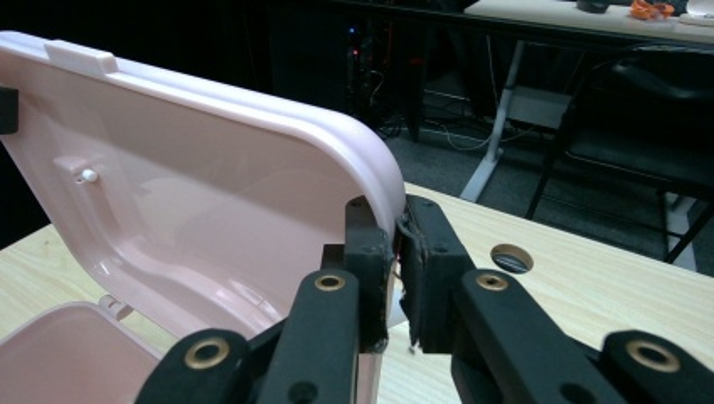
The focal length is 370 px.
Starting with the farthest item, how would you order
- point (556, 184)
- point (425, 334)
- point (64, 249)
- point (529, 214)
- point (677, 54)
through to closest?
1. point (556, 184)
2. point (529, 214)
3. point (677, 54)
4. point (64, 249)
5. point (425, 334)

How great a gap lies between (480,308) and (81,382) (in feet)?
0.98

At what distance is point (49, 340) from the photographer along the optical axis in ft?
0.75

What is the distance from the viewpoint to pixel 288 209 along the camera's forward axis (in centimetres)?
14.7

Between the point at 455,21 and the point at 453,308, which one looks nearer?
the point at 453,308

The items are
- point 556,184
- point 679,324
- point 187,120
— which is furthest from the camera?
point 556,184

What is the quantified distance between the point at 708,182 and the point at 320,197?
1.27 m

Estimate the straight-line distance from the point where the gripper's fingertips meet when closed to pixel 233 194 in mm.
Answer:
83

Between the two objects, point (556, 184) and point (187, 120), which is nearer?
point (187, 120)

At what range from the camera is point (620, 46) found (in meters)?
0.91

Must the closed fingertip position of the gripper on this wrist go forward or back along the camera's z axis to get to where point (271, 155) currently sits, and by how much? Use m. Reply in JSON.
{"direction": "forward", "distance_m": 0.021}

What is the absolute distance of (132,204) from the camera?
20.4cm

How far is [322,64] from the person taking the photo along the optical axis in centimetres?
158.6

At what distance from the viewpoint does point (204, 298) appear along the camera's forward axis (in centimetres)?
20.1

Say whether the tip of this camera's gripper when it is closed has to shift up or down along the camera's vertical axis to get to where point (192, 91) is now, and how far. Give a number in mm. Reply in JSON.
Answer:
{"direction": "up", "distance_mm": 39}

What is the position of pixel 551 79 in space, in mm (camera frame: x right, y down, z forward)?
(825, -514, 1538)

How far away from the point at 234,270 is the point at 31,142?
0.13m

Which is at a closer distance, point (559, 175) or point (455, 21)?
point (455, 21)

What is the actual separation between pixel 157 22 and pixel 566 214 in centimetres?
172.0

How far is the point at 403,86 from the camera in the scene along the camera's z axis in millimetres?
1958

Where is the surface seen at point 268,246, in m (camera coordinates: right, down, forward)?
(-0.040, 0.021, 0.168)

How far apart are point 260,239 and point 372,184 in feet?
0.32

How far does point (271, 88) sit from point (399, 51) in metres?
0.72

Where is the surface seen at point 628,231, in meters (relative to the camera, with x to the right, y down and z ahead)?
(1.074, 0.118, 1.430)

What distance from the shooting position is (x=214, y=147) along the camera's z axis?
0.501 ft

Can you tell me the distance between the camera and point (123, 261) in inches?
8.99

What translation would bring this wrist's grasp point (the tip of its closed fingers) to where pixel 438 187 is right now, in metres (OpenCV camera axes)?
(0.360, -0.068, 1.530)
